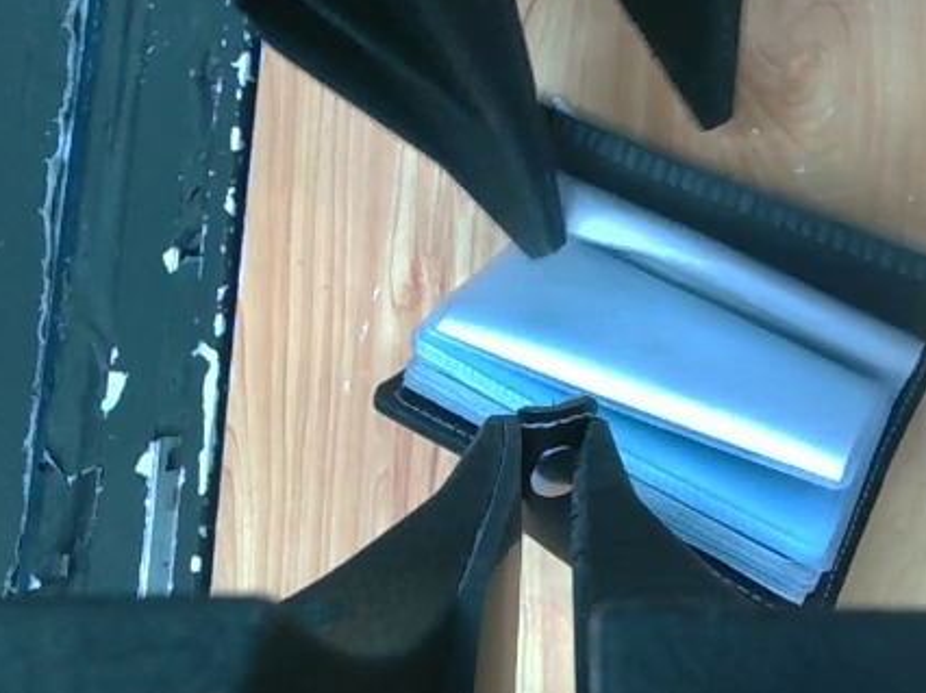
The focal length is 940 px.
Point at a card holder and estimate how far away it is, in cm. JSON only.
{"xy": [911, 292], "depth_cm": 18.5}
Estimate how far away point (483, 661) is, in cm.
7.0
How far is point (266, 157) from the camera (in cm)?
28.6
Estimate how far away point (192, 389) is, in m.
0.282
